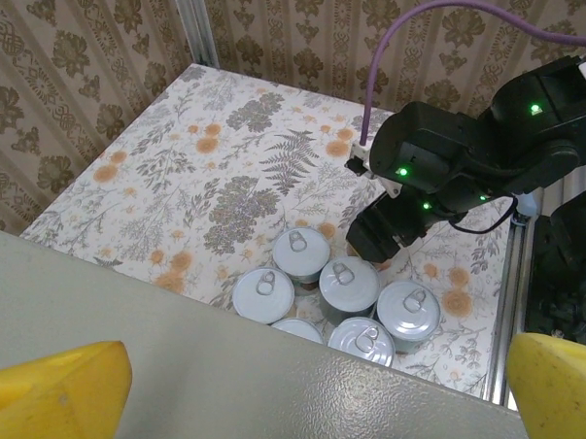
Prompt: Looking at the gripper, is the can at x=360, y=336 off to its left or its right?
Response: right

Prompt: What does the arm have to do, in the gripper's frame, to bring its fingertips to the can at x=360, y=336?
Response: 5.3 cm right, then 23.5 cm down, then 25.6 cm forward.

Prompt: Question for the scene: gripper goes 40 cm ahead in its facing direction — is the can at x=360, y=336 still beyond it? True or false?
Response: False.

